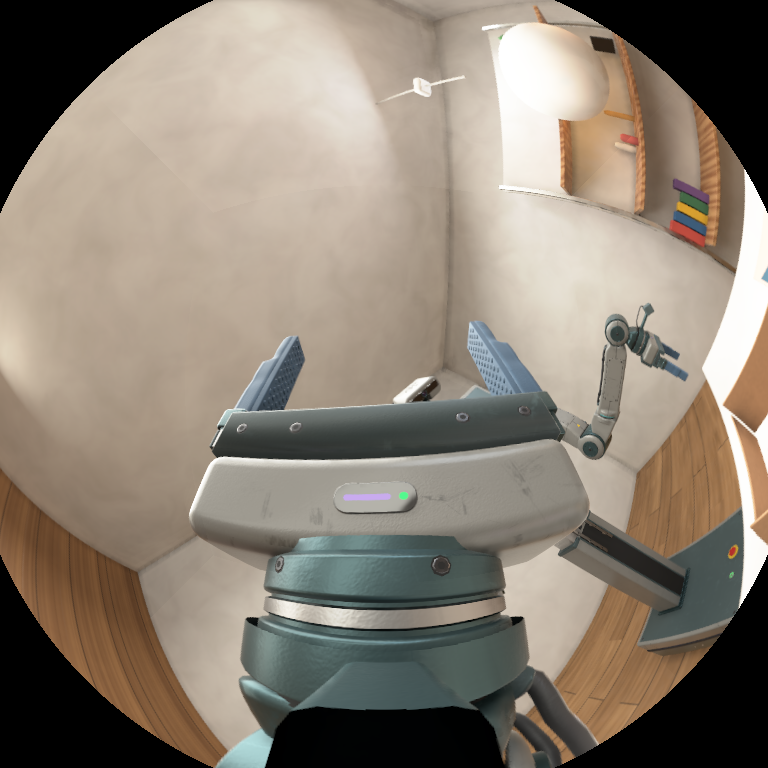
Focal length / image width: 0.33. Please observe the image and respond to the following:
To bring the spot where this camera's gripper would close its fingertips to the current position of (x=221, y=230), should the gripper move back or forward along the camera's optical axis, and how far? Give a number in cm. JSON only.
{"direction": "forward", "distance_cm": 74.7}

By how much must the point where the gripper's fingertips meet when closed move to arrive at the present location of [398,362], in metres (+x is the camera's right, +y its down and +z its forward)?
(0.138, -0.176, 2.243)

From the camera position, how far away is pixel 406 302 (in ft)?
6.931

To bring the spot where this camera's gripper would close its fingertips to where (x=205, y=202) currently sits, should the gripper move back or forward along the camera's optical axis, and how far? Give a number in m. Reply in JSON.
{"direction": "forward", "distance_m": 0.611}

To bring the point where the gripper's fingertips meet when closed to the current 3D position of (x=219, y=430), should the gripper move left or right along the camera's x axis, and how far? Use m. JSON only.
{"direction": "left", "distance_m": 0.069}

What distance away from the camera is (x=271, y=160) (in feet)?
2.836

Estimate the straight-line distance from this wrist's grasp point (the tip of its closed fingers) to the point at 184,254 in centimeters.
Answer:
130.8

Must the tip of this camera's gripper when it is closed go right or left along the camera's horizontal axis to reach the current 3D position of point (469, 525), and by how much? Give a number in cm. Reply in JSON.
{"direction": "right", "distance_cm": 1.8}

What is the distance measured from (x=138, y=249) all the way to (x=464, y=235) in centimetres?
242.4

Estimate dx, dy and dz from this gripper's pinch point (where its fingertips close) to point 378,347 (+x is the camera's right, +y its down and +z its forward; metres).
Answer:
(-0.046, -0.279, 1.955)

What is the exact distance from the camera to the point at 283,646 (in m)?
0.022

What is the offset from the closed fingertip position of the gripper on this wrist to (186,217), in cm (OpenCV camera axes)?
(-92.8, -75.4, 58.5)

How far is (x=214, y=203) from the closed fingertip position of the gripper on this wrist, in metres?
1.343

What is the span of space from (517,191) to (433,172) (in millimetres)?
837

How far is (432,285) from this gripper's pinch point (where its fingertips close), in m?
2.332

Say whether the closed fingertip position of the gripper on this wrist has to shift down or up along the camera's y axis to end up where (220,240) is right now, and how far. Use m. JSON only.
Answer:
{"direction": "up", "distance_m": 0.684}

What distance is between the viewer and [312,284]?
143.7 centimetres

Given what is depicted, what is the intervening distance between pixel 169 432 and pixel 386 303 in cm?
180.6

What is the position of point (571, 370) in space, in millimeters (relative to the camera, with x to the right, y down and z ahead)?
(1673, -120, 1829)

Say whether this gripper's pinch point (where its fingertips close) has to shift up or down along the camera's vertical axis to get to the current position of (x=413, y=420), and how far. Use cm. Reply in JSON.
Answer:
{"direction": "down", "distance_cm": 3.9}
